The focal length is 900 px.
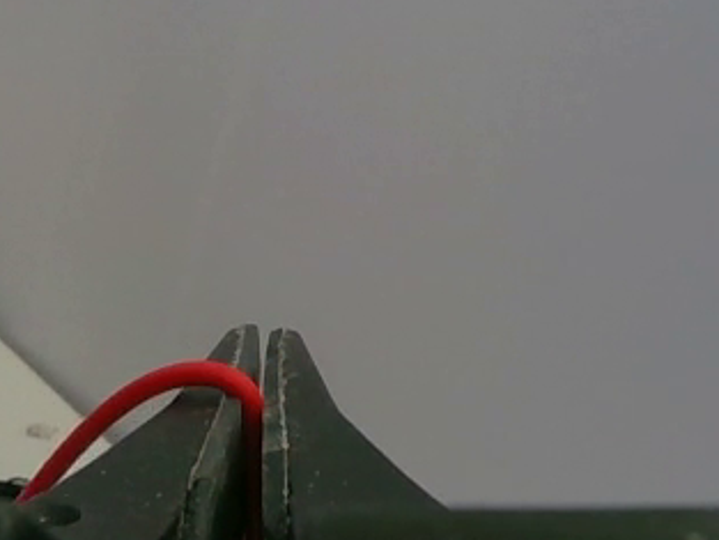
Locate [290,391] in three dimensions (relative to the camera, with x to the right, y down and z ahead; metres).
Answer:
(-0.009, 0.015, 0.112)

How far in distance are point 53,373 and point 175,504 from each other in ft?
3.292

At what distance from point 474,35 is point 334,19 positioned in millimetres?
119

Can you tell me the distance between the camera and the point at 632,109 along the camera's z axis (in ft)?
1.899

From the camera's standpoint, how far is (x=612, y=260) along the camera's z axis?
61.3cm

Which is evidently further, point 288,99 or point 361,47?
point 288,99

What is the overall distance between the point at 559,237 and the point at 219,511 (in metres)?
0.577

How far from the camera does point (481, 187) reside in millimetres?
653

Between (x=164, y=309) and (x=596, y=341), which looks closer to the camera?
(x=596, y=341)

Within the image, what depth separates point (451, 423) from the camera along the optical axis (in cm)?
71.9

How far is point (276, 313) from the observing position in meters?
0.798

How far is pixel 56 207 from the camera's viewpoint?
936mm

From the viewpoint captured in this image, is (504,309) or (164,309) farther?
(164,309)

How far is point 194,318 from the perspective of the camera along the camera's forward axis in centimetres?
86.2

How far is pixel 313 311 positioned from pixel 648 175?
308mm

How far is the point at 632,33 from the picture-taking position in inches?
22.32

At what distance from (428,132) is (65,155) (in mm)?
425

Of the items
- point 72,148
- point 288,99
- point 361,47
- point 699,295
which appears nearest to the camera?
point 699,295

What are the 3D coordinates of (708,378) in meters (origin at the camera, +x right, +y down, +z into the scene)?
(0.225, 0.070, 0.597)

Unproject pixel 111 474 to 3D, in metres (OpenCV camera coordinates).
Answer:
(-0.024, 0.019, 0.085)

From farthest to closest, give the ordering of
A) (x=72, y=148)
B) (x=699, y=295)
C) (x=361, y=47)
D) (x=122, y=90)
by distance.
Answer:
1. (x=72, y=148)
2. (x=122, y=90)
3. (x=361, y=47)
4. (x=699, y=295)

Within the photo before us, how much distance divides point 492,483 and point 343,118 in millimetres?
308

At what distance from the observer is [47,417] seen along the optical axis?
0.971 meters
